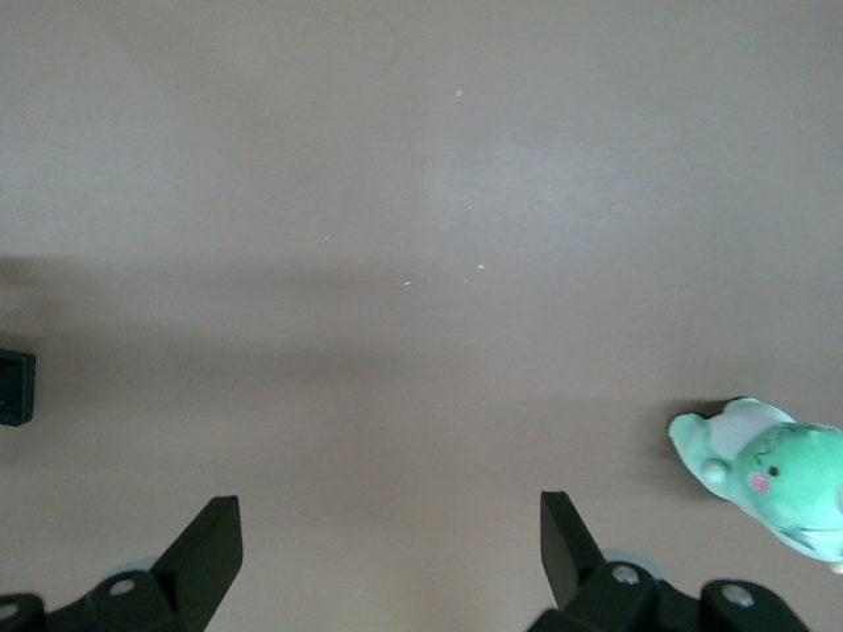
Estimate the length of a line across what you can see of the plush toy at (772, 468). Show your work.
Real span ~ 9.4 cm
Edges: (748, 512), (798, 422)
Span in the image = sqrt((798 - 748)**2 + (512 - 422)**2) = 103 px
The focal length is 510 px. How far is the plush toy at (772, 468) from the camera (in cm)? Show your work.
Distance from the camera = focal length * real span / span in the image = 510 * 9.4 / 103 = 46.5 cm
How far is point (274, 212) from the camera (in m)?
0.54
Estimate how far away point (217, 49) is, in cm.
51.3
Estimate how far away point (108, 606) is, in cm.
9.7
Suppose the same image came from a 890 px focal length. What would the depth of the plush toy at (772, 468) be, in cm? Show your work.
Distance from the camera = focal length * real span / span in the image = 890 * 9.4 / 103 = 81.2 cm
